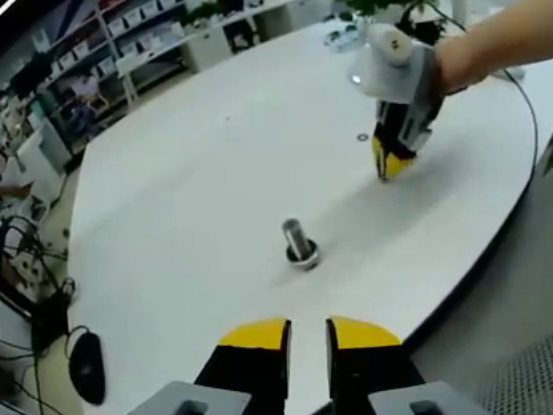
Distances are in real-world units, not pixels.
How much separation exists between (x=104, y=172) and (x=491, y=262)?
2.965 ft

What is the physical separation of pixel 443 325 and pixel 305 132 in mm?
412

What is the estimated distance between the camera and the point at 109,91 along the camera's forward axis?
4.345m

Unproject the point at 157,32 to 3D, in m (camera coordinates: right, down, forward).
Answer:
(-2.426, -3.343, 4.371)

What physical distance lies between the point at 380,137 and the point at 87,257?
0.580 meters

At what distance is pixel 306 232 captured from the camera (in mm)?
364

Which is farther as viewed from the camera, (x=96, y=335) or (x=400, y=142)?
(x=96, y=335)

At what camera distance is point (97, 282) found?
1.372ft

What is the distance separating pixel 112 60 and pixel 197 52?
2966 millimetres

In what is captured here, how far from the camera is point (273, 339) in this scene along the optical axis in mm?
90

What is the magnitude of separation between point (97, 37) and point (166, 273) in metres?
5.846

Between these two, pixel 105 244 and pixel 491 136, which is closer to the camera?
pixel 491 136

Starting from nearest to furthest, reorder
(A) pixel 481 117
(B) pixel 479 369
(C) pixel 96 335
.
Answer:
1. (B) pixel 479 369
2. (C) pixel 96 335
3. (A) pixel 481 117

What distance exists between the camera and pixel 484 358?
0.188 m

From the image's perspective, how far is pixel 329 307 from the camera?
0.286 metres

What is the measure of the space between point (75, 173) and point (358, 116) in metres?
4.048

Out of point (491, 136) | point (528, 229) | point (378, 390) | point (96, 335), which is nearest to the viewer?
point (378, 390)

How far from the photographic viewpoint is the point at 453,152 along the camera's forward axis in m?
0.375

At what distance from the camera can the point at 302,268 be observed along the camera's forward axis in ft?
1.060

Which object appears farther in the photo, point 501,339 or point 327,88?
point 327,88

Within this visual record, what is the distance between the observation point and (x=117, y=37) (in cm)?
407.2

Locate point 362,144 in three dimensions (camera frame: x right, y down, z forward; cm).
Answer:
(14.4, -10.6, 45.1)

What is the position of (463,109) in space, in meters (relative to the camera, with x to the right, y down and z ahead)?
(0.364, -0.191, 0.439)
